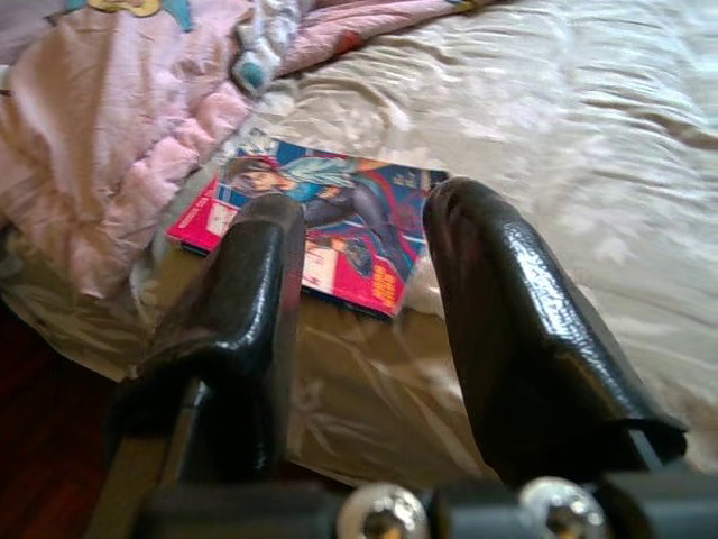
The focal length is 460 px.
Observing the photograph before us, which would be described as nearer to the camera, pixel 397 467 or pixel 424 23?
pixel 397 467

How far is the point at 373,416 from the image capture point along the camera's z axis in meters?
0.347

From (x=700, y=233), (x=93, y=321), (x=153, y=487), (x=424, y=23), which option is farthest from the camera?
(x=424, y=23)

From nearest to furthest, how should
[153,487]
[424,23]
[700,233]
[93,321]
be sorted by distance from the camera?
[153,487] → [700,233] → [93,321] → [424,23]

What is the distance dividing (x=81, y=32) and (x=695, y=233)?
23.37 inches

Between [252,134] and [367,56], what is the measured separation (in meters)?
0.222

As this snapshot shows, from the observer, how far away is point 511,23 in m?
0.623

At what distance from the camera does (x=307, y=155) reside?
1.401 feet

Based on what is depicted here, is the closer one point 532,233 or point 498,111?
point 532,233

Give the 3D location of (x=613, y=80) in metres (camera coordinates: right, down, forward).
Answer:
(0.306, -0.219, 0.525)

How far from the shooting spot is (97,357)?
516mm

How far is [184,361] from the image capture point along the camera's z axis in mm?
67

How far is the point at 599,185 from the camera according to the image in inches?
16.20

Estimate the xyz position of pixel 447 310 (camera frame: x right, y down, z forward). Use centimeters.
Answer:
(1.9, 0.9, 9.0)

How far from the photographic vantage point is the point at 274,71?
51.2 centimetres

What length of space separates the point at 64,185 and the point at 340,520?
44.7 centimetres

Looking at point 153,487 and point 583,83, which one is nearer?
point 153,487

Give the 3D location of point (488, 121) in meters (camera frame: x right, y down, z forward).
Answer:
(0.143, -0.154, 0.478)

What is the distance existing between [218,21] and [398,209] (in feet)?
1.093

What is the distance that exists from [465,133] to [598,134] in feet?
0.451

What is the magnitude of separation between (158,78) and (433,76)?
306 millimetres

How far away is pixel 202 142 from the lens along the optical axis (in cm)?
43.7

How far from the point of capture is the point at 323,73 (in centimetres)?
55.2
